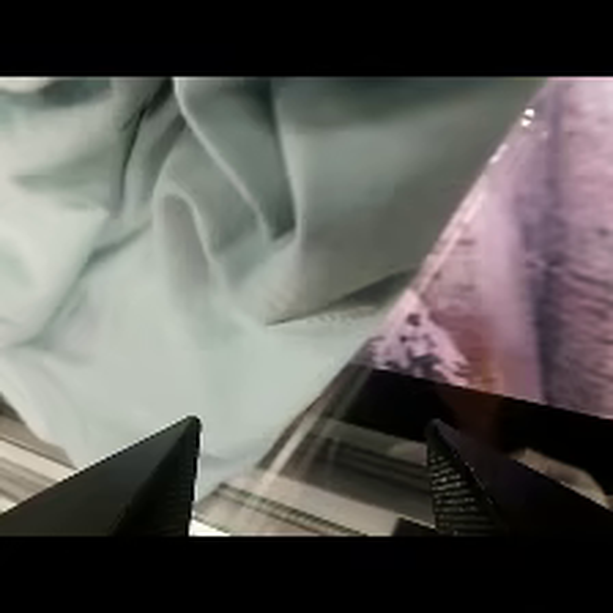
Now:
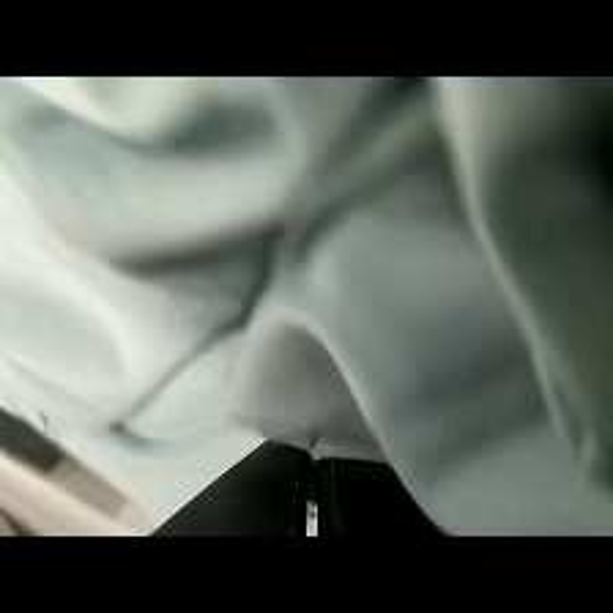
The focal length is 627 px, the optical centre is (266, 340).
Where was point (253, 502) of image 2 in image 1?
on the gripper
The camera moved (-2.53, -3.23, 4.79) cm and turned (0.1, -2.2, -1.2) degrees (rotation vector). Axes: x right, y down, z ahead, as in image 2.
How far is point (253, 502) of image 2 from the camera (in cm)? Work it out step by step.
In image 1: it moves with the camera, so can't triangulate
Depth ≈ 11.2 cm
